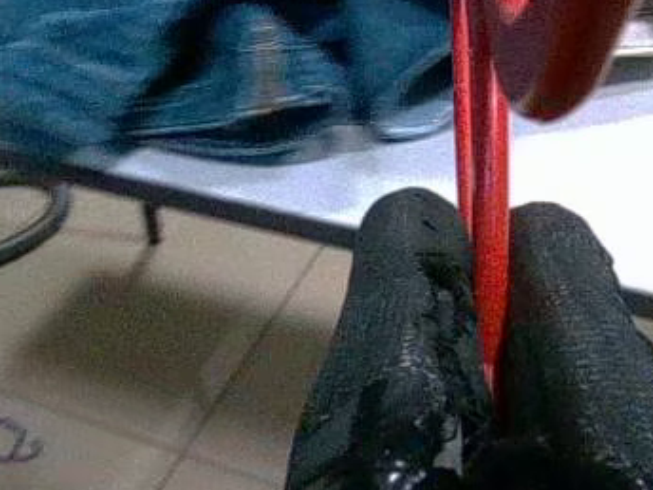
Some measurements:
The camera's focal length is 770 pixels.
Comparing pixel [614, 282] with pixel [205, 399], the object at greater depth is pixel [205, 399].
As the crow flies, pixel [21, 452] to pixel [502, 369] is 109.1 cm.
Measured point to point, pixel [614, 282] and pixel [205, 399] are 106.2 cm apart.
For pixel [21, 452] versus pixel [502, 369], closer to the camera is pixel [502, 369].
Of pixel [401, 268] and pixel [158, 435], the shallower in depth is pixel [401, 268].
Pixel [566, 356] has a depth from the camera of 6.3 cm.
